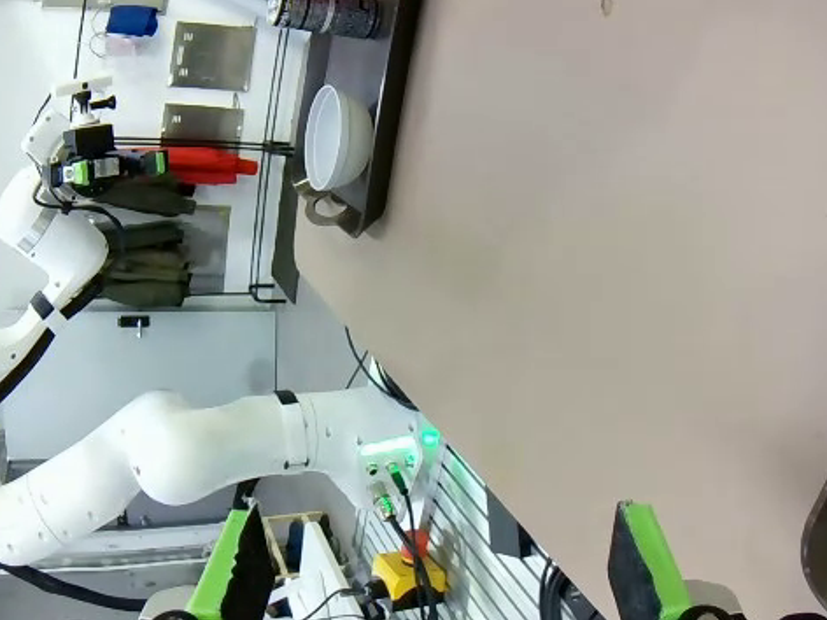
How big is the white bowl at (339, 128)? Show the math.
Actual size ≈ 9.7 cm
Opposite edges: (339, 91), (339, 186)
Size in pixels = 186 − 91 = 95 px
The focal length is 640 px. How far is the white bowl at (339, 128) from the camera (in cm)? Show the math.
Depth = focal length × actual size ÷ size in pixels = 640 × 9.7 ÷ 95 = 65.3 cm
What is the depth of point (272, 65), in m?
3.39
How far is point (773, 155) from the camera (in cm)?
25.5
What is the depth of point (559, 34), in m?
0.38
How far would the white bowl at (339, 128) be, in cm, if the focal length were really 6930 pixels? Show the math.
Depth = focal length × actual size ÷ size in pixels = 6930 × 9.7 ÷ 95 = 707.6 cm
